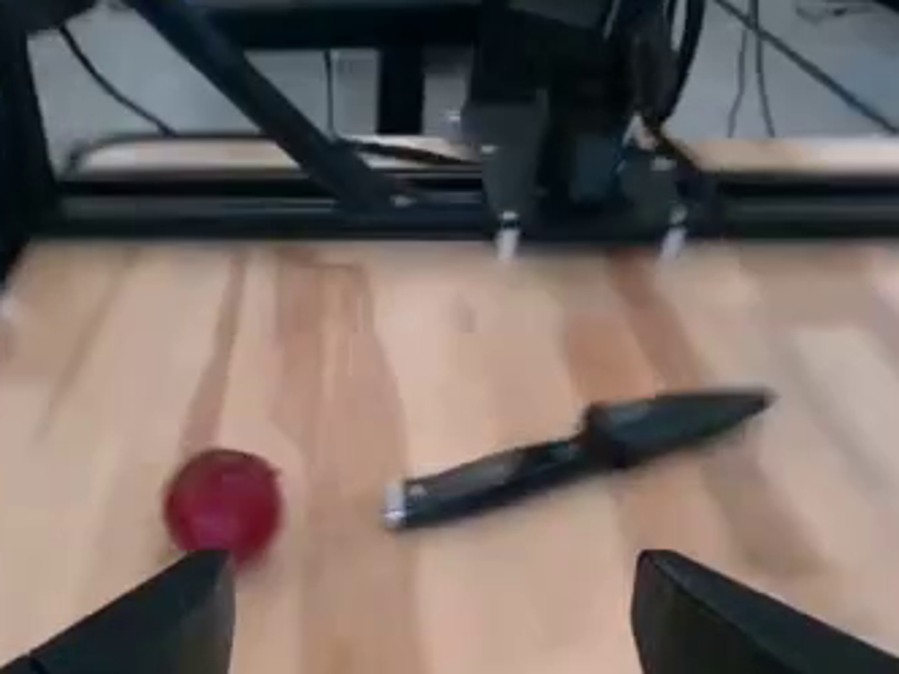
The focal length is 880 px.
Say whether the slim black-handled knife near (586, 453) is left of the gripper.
nope
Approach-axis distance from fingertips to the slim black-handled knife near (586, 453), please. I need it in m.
0.268 metres
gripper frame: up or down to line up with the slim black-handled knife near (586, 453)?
down
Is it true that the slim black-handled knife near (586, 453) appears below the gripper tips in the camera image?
nope
